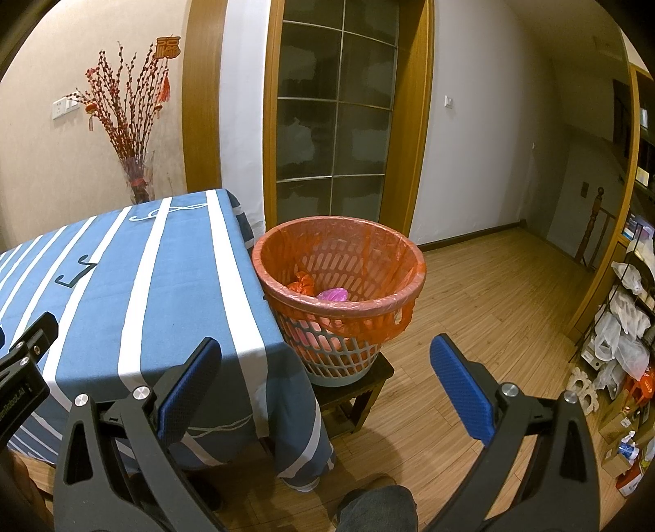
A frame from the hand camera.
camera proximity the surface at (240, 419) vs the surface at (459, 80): surface at (240, 419)
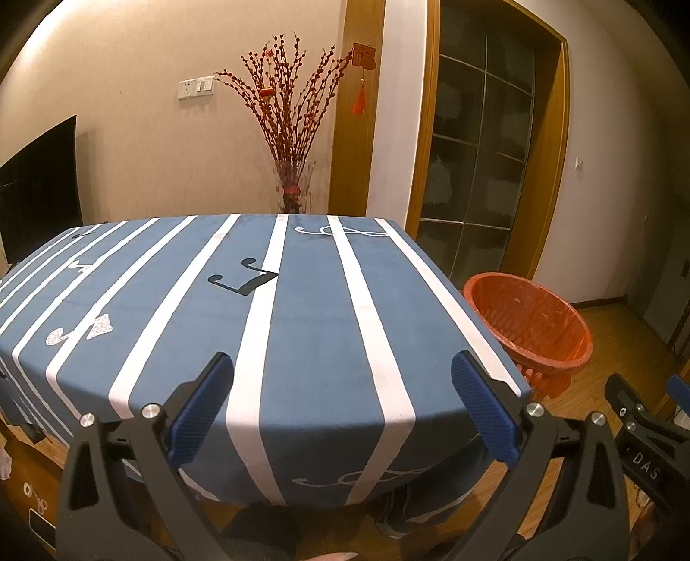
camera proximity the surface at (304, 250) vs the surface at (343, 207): surface at (304, 250)
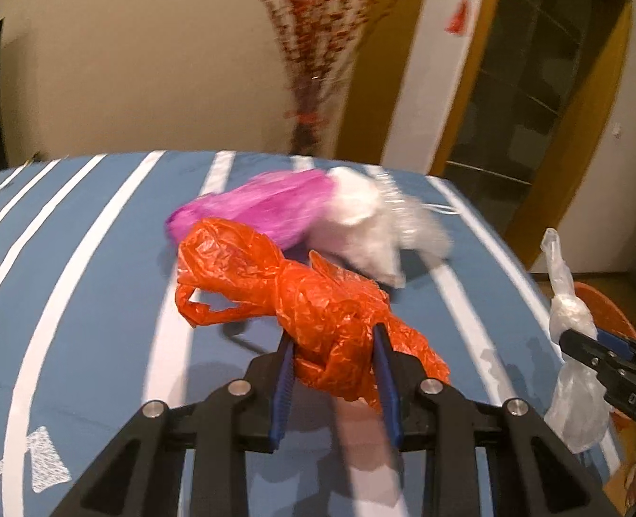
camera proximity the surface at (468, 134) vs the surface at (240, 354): surface at (240, 354)
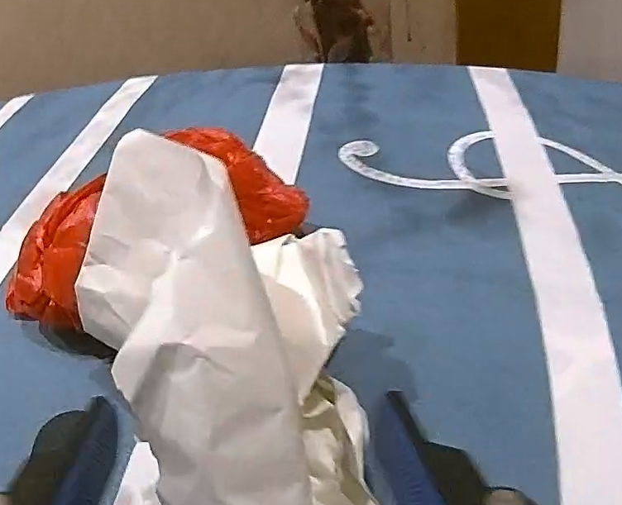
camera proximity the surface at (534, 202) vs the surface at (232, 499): surface at (232, 499)
